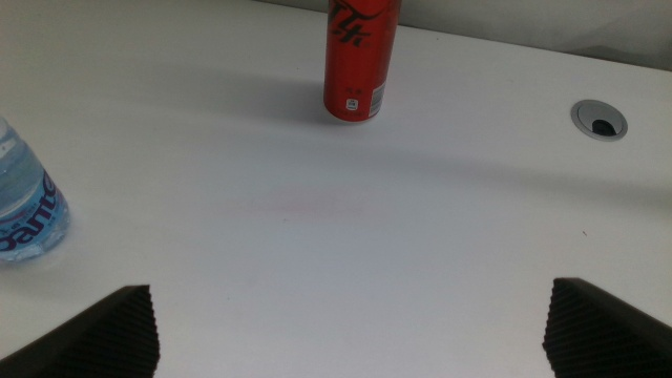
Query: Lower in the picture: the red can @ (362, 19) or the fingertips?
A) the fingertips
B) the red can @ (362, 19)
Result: A
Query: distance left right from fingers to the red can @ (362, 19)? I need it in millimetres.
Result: Right by 14mm.
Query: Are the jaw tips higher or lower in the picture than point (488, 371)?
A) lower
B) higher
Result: B
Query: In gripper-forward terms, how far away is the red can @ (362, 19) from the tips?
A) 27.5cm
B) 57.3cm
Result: A
